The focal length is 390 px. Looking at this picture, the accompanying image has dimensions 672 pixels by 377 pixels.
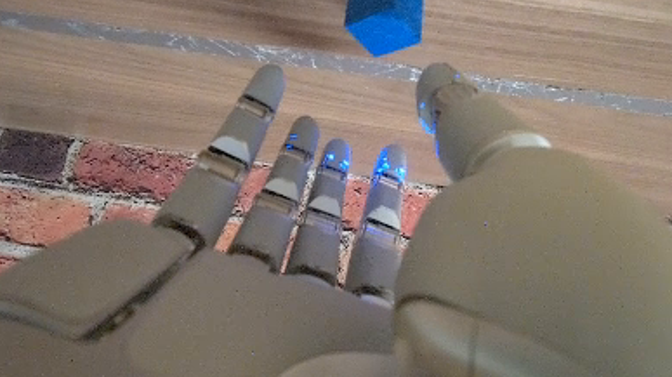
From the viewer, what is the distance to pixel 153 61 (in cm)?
27.7

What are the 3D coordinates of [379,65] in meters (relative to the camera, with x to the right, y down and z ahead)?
(0.028, -0.073, 0.246)

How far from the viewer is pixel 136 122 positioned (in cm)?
40.9

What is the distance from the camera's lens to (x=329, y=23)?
8.28 inches

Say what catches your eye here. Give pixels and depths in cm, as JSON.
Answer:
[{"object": "blue block", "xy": [386, 2], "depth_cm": 15.8}]

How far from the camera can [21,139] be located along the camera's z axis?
1.607ft

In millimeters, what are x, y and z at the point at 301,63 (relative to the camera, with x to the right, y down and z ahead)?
(-23, -76, 255)

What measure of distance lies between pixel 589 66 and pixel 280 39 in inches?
7.14

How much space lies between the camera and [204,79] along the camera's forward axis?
0.292m

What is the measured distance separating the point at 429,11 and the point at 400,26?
3.7 cm

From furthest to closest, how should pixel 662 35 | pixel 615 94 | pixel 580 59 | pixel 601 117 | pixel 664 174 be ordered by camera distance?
pixel 664 174
pixel 601 117
pixel 615 94
pixel 580 59
pixel 662 35

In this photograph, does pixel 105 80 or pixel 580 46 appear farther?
pixel 105 80

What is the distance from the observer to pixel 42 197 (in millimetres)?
482

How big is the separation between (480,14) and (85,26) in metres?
0.234

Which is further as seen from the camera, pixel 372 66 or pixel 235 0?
pixel 372 66

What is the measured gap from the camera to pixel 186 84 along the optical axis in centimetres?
30.4

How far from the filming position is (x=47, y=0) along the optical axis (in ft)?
0.732

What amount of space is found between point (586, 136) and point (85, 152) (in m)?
0.551
